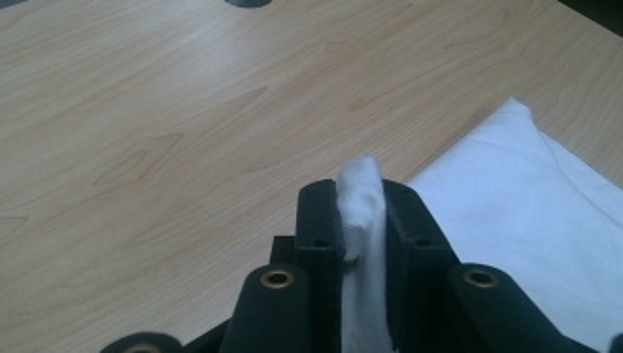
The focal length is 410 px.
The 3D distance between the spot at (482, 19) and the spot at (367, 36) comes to 11.8 cm.
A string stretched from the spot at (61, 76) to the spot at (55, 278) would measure 15.2 cm.
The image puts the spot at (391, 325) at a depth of 8.5 cm.
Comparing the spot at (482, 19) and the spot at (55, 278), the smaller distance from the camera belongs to the spot at (55, 278).
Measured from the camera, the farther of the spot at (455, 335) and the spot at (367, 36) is the spot at (367, 36).
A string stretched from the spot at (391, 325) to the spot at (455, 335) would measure 2.0 cm.
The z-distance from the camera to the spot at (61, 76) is 28.8 cm.
